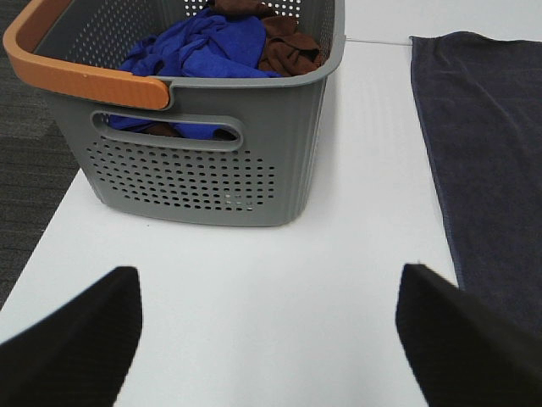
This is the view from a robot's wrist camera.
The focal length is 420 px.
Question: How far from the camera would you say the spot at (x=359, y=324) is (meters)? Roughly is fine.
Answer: Somewhere near 0.38 m.

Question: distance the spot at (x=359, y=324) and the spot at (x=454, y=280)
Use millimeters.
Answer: ~107 mm

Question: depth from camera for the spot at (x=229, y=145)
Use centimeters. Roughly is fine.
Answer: Somewhere near 34 cm.

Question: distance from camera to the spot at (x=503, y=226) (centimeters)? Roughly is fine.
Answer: Around 45 cm.

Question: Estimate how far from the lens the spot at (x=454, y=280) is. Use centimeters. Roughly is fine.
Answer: Maybe 41 cm.

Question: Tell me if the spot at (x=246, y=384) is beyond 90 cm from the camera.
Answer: No.

